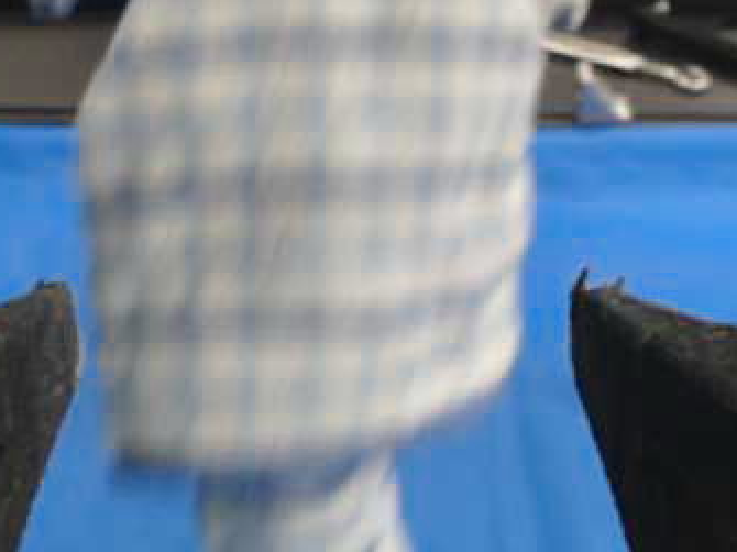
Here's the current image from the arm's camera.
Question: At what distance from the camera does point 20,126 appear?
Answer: 77.1 cm

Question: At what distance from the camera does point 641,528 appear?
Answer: 14.3 cm

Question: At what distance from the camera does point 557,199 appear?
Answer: 73.2 cm

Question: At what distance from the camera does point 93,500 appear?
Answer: 56.5 cm

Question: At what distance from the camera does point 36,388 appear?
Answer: 14.8 cm

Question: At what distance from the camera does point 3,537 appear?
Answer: 14.1 cm

